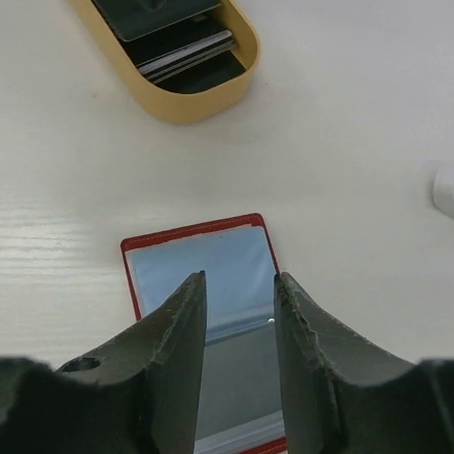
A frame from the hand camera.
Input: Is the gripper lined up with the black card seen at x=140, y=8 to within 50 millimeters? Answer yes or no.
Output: no
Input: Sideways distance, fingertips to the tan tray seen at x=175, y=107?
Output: left by 47 millimeters
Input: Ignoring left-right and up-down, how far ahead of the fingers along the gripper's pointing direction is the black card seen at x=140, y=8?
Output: 245 millimeters
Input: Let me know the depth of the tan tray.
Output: 311 millimeters
